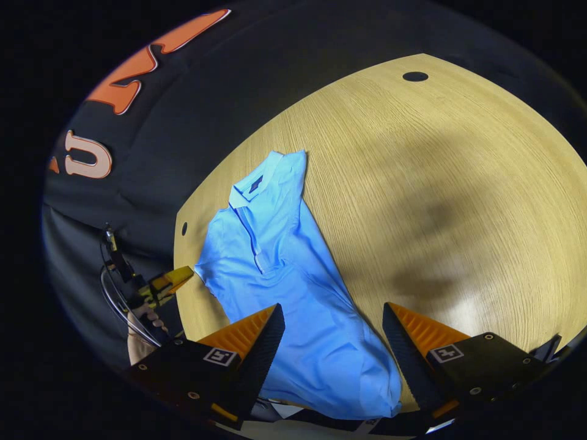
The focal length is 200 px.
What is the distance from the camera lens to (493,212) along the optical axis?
119 millimetres

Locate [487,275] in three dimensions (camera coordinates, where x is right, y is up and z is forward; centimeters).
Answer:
(18.1, -6.2, 11.0)

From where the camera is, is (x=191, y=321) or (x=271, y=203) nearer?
(x=271, y=203)

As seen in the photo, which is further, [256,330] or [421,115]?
[421,115]

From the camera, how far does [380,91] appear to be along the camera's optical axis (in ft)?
0.873

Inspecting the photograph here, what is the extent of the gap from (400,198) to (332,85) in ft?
1.261

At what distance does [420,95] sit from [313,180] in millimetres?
253

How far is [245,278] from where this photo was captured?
326 millimetres

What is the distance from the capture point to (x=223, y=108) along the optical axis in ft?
1.257

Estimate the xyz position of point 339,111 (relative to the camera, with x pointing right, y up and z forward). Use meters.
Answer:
(0.076, 0.237, 0.313)

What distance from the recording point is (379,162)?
228mm

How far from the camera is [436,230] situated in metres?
0.161

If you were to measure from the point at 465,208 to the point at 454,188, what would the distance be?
29 mm

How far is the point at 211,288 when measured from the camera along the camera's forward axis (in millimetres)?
402

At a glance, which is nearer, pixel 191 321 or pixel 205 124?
pixel 205 124

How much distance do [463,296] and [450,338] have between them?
0.336 feet

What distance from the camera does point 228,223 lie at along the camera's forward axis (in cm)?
41.4

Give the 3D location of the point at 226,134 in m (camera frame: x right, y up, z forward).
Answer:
(-0.196, 0.267, 0.475)

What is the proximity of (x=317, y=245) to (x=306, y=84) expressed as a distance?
43.0 cm

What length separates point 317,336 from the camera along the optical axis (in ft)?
0.686

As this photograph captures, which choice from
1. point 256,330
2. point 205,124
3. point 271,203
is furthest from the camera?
point 205,124

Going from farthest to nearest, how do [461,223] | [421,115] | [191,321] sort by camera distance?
[191,321] > [421,115] > [461,223]

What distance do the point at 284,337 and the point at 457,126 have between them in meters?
0.413
